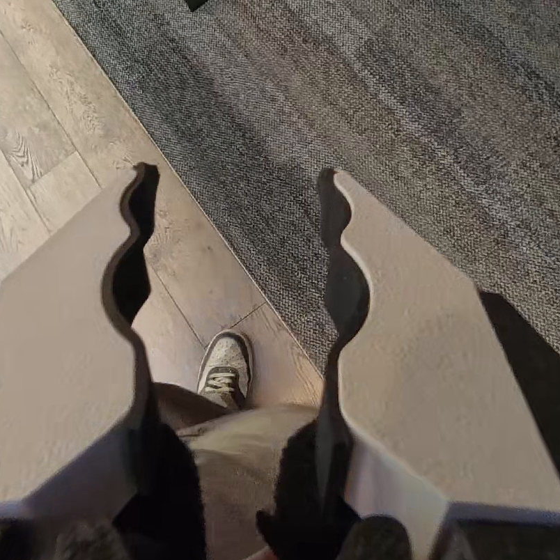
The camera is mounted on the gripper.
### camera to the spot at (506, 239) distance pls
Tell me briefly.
It's about 113.8cm away.

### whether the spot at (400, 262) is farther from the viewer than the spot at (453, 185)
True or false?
false

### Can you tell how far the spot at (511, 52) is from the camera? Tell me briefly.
Roughly 120.5cm from the viewpoint.

